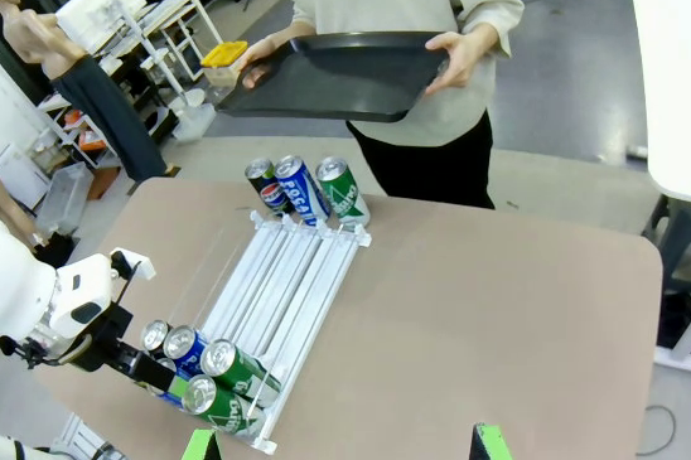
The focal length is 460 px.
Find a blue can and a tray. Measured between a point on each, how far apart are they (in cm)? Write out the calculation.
Blue can: at (183, 347), depth: about 57.3 cm
Tray: at (337, 76), depth: about 69.6 cm
Difference in the image plane: about 47.1 cm
Depth difference = 69.6 - 57.3 = 12.3 cm
Straight-line distance = sqrt(difference in the image plane^2 + depth difference^2) = sqrt(47.1^2 + 12.3^2) = 48.7 cm
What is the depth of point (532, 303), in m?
0.604
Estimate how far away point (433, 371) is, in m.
0.603
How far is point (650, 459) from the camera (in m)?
1.180
